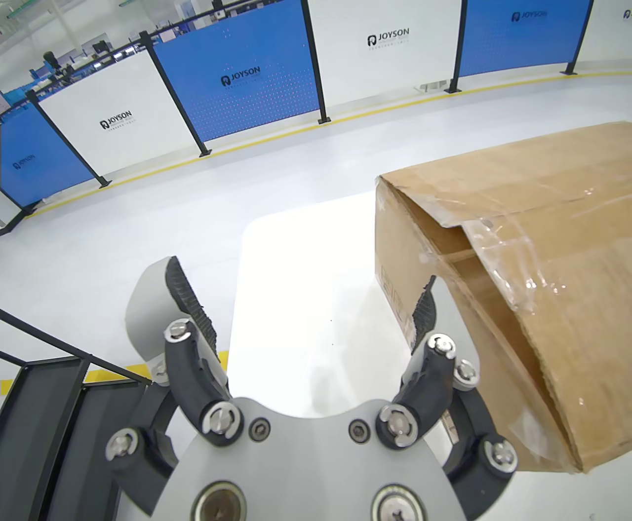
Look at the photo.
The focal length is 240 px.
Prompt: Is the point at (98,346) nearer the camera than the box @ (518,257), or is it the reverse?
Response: The box @ (518,257) is nearer.

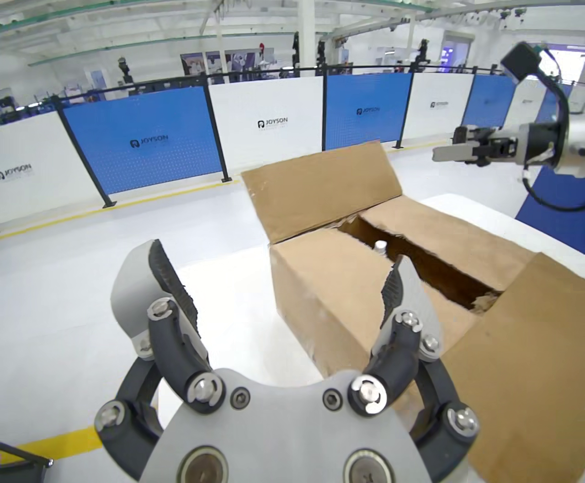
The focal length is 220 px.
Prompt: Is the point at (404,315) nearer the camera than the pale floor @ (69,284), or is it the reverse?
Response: The point at (404,315) is nearer.

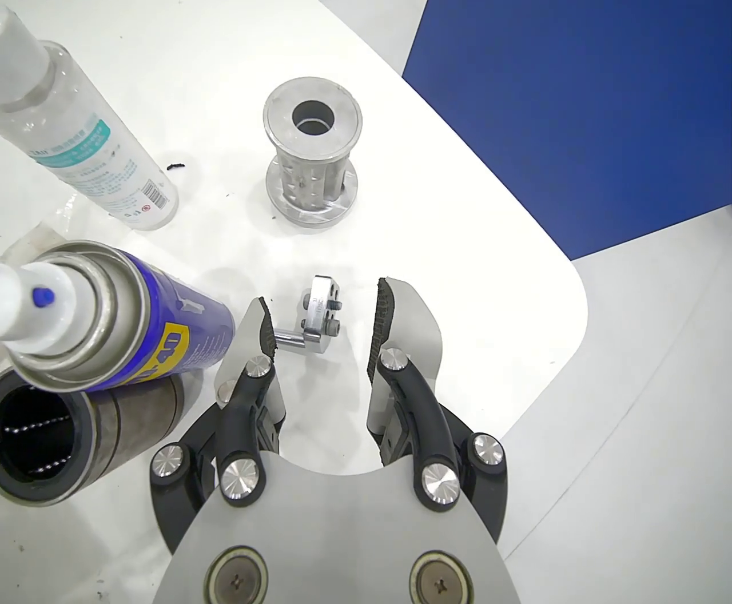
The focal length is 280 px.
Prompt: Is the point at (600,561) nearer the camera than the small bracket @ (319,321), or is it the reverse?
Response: The small bracket @ (319,321) is nearer.

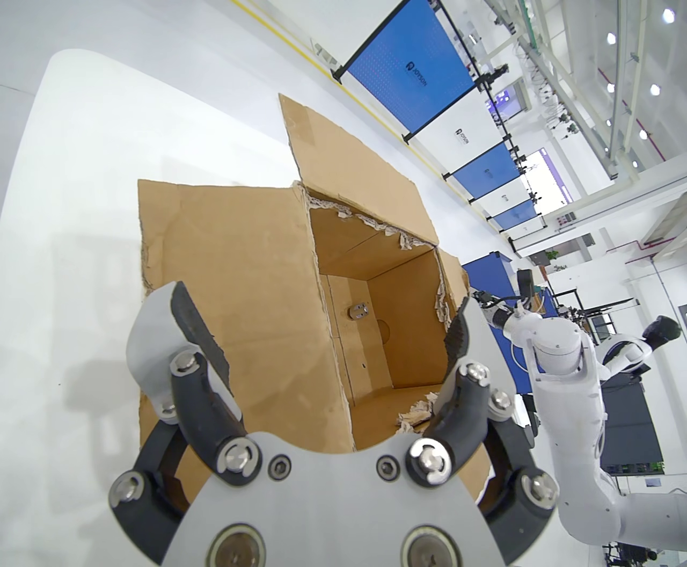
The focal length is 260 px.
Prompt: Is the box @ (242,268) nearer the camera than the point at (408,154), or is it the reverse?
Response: The box @ (242,268) is nearer.

